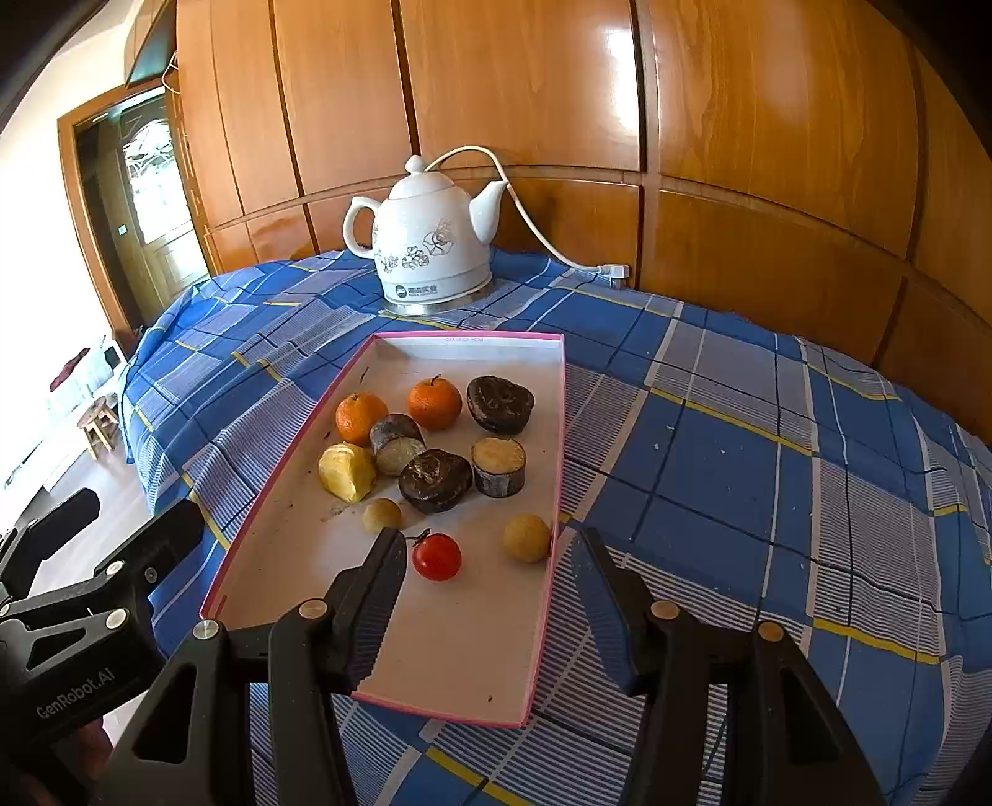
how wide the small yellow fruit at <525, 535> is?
25 mm
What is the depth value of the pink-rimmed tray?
172 mm
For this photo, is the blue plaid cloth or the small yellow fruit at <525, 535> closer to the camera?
The small yellow fruit
